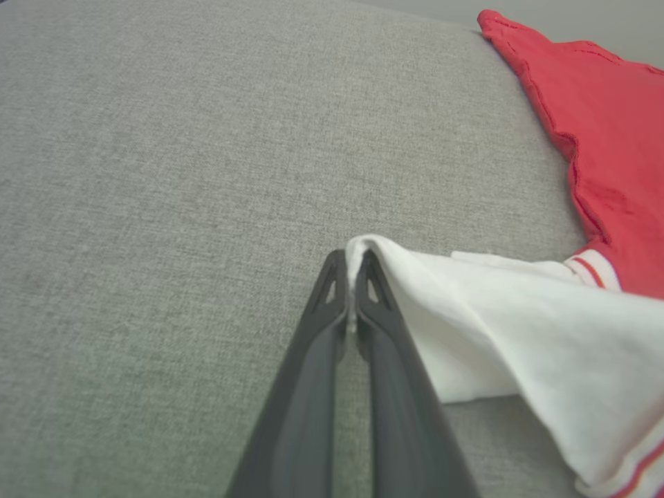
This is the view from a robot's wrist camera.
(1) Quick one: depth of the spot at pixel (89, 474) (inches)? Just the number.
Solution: 3.7
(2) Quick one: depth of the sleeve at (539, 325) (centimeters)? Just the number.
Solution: 9.5
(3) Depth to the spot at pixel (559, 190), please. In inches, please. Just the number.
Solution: 6.6
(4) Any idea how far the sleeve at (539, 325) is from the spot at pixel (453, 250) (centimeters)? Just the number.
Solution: 5.1
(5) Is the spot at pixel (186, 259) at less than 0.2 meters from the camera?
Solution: Yes.
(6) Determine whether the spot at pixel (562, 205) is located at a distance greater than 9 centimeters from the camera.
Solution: Yes.
